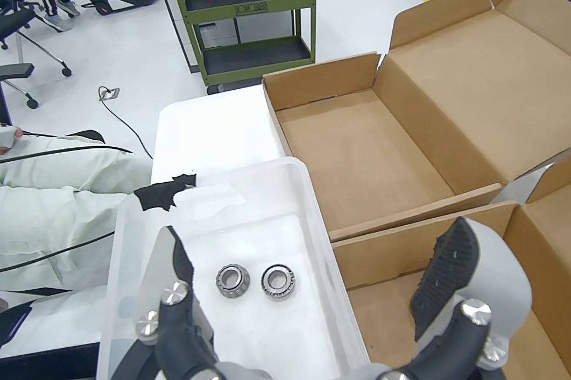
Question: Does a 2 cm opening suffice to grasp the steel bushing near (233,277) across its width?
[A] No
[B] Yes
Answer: A

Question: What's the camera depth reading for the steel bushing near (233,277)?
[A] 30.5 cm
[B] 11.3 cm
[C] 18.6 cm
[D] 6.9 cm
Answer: A

